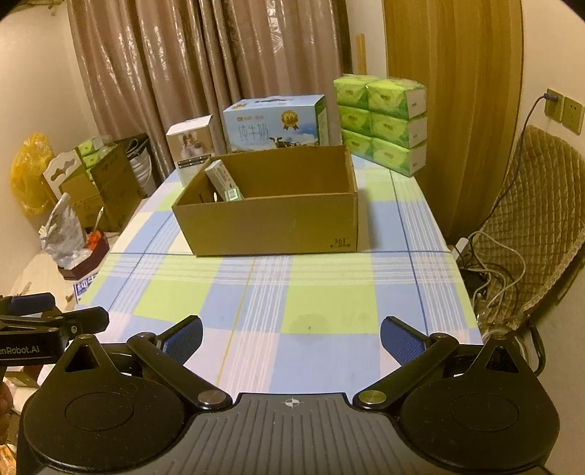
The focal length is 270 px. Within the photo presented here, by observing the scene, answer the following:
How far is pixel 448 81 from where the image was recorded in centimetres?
60.0

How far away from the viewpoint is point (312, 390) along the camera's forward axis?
1.065 feet

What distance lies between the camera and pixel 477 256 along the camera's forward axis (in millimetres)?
815

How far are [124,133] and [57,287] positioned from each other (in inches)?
49.49

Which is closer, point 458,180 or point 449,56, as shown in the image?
point 449,56

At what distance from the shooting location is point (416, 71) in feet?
1.970

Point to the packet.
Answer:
(233,194)

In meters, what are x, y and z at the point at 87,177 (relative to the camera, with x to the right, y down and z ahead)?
(-0.990, -0.372, 1.027)

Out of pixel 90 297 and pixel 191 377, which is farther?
pixel 90 297

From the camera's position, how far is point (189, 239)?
0.520 metres

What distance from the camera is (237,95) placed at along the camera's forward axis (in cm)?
140.7

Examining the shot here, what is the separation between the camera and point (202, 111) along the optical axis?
4.869ft

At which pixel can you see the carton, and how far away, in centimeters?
(219, 179), 59.2 centimeters

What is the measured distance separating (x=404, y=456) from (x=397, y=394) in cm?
2.1

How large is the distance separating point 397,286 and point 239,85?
149.8 centimetres

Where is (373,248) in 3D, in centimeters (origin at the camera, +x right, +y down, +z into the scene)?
(15.5, -1.0, 50.6)

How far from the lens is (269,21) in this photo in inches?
42.24

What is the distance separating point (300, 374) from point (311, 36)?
1.603 m

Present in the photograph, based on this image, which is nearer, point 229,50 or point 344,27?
point 344,27
